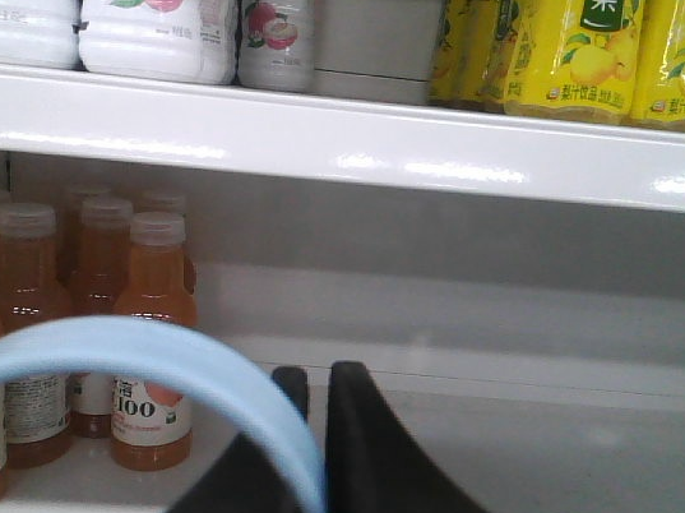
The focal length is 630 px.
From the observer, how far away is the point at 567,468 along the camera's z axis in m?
0.58

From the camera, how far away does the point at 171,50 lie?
280 mm

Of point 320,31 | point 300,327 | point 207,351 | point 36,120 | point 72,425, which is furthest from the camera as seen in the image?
point 300,327

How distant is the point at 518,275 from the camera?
2.160ft

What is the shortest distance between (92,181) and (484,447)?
0.44 m

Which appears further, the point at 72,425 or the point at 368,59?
the point at 368,59

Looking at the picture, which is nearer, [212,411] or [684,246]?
[212,411]

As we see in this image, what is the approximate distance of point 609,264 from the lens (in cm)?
66.2

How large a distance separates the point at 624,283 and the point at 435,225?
0.21m

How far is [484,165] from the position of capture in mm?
269

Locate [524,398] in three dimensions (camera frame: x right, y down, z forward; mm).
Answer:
(194, 152, 686)

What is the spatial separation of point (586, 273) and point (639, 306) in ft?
0.24

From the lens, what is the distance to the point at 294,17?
0.51m

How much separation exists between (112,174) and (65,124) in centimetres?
36.3

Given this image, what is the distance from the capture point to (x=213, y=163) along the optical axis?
254 millimetres

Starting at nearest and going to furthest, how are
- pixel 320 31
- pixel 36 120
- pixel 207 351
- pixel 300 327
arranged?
pixel 207 351 → pixel 36 120 → pixel 320 31 → pixel 300 327

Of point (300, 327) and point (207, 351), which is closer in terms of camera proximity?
point (207, 351)

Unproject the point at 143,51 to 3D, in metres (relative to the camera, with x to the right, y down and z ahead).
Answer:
(-0.090, -0.092, 0.279)

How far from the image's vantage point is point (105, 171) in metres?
0.59

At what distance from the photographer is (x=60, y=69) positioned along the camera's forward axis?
0.29 metres

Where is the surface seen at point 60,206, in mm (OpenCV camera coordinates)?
(-265, -47, 580)

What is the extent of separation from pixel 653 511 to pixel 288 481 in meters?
0.56

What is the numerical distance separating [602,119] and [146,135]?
0.803ft
